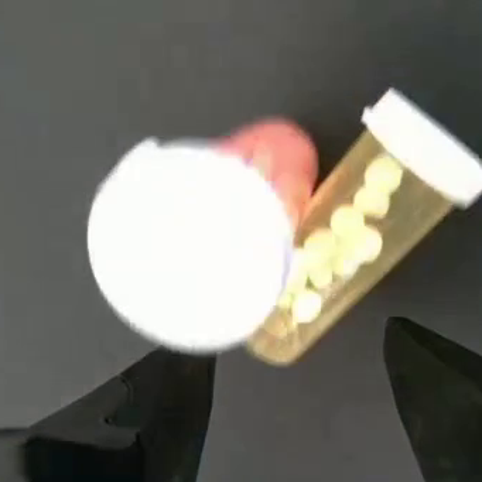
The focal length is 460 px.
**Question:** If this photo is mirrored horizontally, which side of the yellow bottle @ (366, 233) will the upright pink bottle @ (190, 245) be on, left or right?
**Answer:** Right

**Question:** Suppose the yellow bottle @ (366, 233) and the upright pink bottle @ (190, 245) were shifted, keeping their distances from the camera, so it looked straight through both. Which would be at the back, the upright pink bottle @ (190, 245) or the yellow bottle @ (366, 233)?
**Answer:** The yellow bottle

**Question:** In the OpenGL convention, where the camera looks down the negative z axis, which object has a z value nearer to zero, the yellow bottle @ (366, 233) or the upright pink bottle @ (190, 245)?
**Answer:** The upright pink bottle

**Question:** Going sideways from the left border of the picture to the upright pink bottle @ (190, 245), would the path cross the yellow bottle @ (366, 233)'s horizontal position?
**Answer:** No

